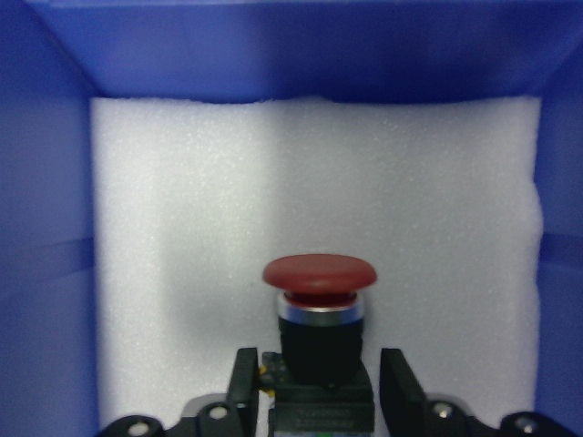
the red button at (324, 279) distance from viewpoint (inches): 5.5
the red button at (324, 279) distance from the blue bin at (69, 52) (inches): 4.6
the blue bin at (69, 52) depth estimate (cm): 14.6
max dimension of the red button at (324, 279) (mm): 40
